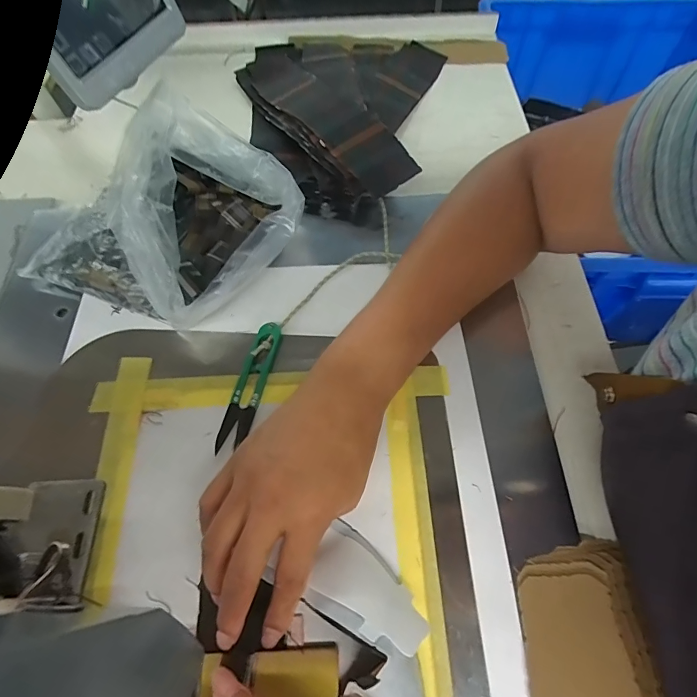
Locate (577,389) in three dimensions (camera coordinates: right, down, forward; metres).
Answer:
(0.178, 0.032, 0.316)

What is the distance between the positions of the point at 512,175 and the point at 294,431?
0.792 feet

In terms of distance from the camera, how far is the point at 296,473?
0.781 ft

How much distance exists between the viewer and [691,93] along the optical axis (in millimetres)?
202

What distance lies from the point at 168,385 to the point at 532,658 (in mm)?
302

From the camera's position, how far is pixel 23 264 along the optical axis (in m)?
0.371

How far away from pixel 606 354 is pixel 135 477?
37.5cm

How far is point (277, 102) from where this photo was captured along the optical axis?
1.508 ft

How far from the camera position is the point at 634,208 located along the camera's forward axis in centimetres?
23.6

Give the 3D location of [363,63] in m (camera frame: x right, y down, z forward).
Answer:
(0.019, -0.349, 0.498)

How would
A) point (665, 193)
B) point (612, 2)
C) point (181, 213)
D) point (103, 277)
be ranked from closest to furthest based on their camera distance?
point (665, 193) < point (103, 277) < point (181, 213) < point (612, 2)

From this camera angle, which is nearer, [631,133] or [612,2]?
[631,133]

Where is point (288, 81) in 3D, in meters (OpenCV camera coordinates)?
(-0.070, -0.315, 0.482)

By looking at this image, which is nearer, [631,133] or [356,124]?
[631,133]

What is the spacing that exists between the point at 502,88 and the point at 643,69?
49.3 cm

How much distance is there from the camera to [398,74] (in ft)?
1.601

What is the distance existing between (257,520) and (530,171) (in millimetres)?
298

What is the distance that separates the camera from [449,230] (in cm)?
30.2

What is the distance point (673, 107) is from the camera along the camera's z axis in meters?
0.207

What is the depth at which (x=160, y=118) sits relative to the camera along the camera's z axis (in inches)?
13.19

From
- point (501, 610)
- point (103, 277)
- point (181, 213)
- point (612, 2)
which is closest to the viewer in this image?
point (501, 610)

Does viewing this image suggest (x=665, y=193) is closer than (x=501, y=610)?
Yes

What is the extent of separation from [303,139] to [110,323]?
256mm
